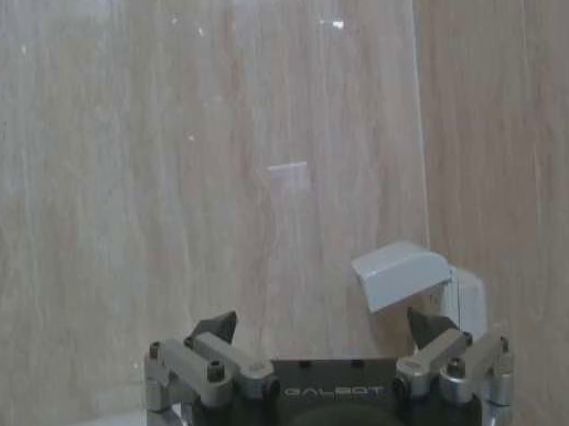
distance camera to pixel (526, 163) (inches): 15
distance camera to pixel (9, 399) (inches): 21
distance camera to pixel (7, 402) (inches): 21
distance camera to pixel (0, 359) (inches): 21
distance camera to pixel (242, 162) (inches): 22
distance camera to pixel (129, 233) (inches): 22
